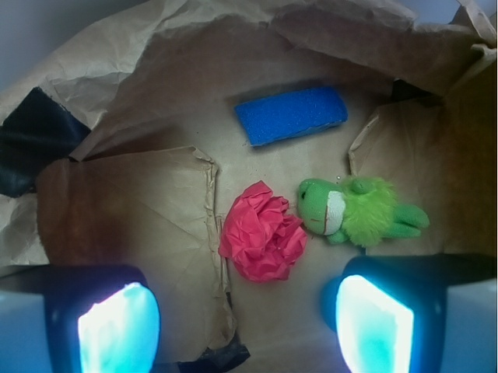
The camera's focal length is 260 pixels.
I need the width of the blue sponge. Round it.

3 cm.

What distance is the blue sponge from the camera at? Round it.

17 cm.

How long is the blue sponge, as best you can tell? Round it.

7 cm.

